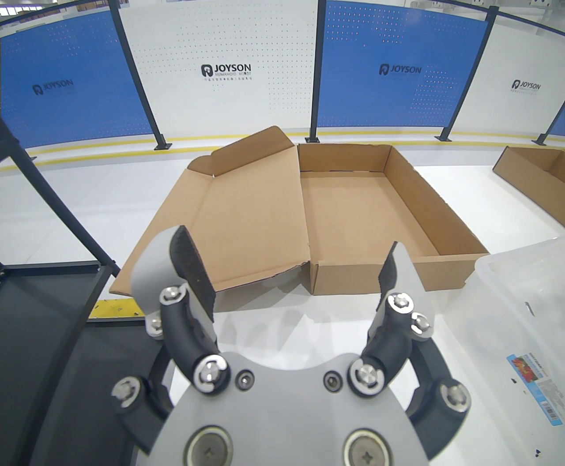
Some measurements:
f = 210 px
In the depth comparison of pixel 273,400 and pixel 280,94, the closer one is pixel 273,400.
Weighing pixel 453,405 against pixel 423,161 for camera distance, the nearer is pixel 453,405.
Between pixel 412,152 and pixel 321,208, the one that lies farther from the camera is pixel 412,152.
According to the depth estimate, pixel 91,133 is 6.0 ft from the camera.
